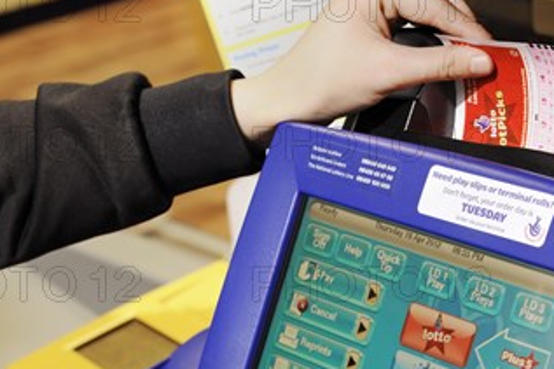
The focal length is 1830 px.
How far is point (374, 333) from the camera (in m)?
0.870
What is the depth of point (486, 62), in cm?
91.7
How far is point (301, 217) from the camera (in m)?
0.896
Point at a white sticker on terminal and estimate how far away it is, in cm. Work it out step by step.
Pixel: (488, 205)
Opposite edges: (423, 187), (553, 221)
Apparent span = √((553 − 423)² + (221 − 187)²) = 134 px
Real span ≈ 6.1 cm
Distance from the camera = focal length × real span ÷ apparent span = 1830 × 6.1 ÷ 134 = 83.3 cm
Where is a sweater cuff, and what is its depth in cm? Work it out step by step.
Pixel: (196, 133)
Opposite edges: (172, 84), (219, 181)
Apparent span = √((219 − 172)² + (181 − 84)²) = 108 px
Real span ≈ 6.3 cm
Distance from the camera = focal length × real span ÷ apparent span = 1830 × 6.3 ÷ 108 = 106.8 cm
